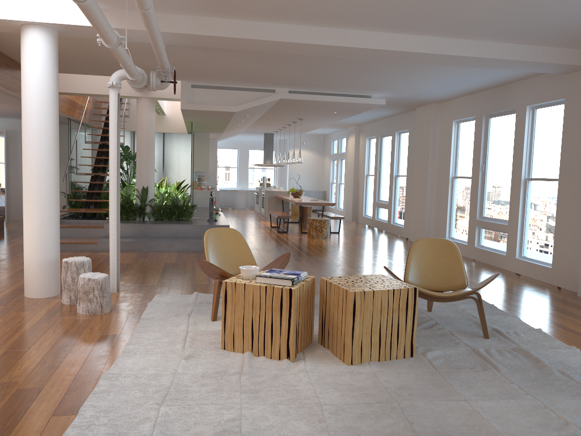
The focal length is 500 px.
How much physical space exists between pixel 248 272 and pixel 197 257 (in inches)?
160

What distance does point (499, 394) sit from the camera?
3045 mm

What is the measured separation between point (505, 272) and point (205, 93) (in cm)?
533

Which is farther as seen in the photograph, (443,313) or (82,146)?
(82,146)

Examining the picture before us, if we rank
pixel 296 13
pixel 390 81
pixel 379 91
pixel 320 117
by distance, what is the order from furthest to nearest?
pixel 320 117
pixel 379 91
pixel 390 81
pixel 296 13

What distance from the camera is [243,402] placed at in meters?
2.82

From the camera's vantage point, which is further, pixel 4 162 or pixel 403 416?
pixel 4 162

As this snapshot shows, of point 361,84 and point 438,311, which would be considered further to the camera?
point 361,84

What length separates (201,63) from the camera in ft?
21.8

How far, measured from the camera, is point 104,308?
14.8 feet

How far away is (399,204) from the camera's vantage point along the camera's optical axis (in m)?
11.5

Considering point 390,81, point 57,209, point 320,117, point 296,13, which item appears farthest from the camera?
point 320,117

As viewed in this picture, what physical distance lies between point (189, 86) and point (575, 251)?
6001 millimetres

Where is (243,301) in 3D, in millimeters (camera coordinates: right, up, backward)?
(-330, -587, -3552)

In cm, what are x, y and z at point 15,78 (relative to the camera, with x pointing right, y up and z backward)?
(-372, 188, -680)

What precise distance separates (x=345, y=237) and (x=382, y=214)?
2236mm

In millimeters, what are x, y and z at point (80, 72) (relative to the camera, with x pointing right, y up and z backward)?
(-3130, 2172, -7511)

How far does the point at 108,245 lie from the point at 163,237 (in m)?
0.95

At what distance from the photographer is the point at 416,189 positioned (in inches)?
399

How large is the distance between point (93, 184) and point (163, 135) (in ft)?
12.0

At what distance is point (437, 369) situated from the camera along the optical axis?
3395 millimetres

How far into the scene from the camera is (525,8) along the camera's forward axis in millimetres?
4382

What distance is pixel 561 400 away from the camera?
299 centimetres
